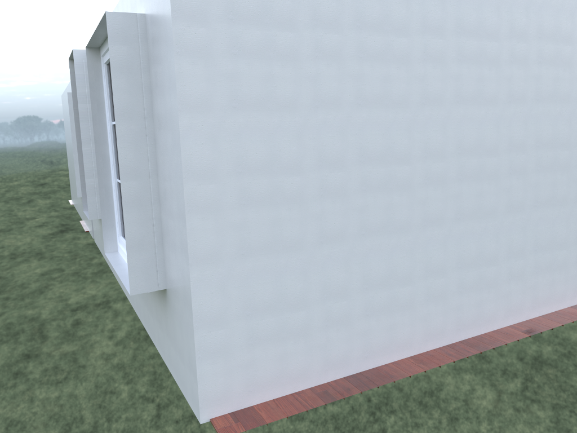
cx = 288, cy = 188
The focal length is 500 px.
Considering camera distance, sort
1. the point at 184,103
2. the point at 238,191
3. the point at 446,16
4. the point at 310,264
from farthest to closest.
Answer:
the point at 446,16, the point at 310,264, the point at 238,191, the point at 184,103

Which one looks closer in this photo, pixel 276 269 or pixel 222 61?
pixel 222 61

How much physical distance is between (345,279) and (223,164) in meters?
1.24

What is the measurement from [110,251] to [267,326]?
232 cm

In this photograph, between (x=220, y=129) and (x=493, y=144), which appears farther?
(x=493, y=144)

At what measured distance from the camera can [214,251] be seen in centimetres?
312

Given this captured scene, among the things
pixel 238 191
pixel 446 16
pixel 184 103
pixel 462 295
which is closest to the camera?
pixel 184 103

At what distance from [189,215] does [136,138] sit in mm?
858

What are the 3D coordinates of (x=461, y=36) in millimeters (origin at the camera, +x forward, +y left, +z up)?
(3887, -1350, 1181)

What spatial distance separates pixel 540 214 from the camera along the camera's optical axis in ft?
14.7

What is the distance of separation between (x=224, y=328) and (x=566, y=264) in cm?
341

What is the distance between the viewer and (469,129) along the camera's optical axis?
13.1 ft

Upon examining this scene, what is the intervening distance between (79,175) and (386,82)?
299 inches

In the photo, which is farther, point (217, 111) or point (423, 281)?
point (423, 281)

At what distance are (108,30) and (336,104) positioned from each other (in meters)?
1.62

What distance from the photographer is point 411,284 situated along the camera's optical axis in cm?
388

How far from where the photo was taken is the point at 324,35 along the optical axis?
334cm

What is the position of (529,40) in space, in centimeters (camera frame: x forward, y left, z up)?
(423, -204, 126)

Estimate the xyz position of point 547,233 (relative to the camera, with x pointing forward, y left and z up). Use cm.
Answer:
(456, -237, -41)

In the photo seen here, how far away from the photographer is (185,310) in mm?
3250

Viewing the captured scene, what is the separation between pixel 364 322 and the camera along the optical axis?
3.71m

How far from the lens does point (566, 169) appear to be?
4603 mm

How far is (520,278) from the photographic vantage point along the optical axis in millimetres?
4453
